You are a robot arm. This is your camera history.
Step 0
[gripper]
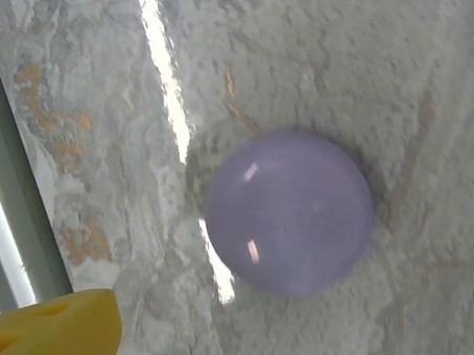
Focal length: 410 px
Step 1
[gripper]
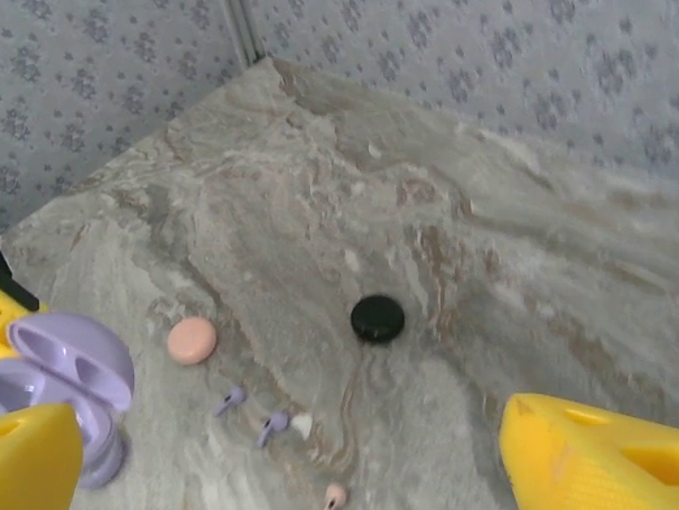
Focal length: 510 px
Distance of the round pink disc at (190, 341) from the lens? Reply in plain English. Roughly 49.2 centimeters.
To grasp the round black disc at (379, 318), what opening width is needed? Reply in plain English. Best guess: 4.8 centimeters.
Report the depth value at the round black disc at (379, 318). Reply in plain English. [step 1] 45.9 centimeters from the camera.
